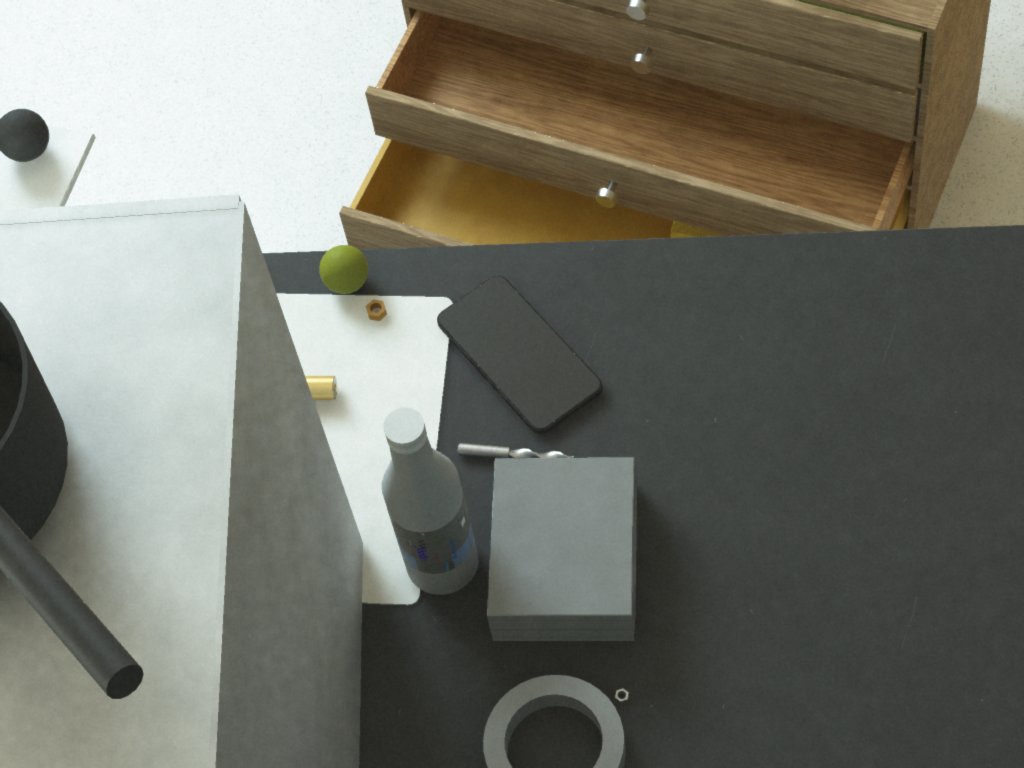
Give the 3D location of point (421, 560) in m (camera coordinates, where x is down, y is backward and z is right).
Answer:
(0.139, -1.776, -0.071)

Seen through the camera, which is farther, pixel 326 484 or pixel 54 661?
pixel 326 484

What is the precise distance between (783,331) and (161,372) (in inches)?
27.94

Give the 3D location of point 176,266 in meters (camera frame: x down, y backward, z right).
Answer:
(-0.074, -1.411, -0.210)

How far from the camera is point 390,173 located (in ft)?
9.497

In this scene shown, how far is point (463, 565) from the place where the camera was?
1.803m

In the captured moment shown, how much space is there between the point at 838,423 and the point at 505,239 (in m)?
1.041

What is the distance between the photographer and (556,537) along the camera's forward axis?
1791 mm

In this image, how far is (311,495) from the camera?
5.307 feet

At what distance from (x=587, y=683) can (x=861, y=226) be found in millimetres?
993

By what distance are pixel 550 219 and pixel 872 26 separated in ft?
1.803

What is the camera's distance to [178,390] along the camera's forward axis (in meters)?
1.366

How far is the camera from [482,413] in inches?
75.30

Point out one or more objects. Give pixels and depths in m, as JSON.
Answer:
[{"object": "phone", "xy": [519, 354], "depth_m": 1.926}]

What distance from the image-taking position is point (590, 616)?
1.756 metres

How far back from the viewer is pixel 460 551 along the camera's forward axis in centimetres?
178.2

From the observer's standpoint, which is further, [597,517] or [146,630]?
[597,517]

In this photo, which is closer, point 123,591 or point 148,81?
point 123,591
